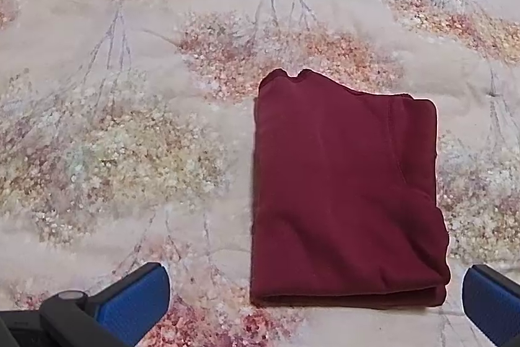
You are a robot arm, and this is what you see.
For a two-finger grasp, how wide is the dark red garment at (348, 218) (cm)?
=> 18.7
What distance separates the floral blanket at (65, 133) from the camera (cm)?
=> 39.7
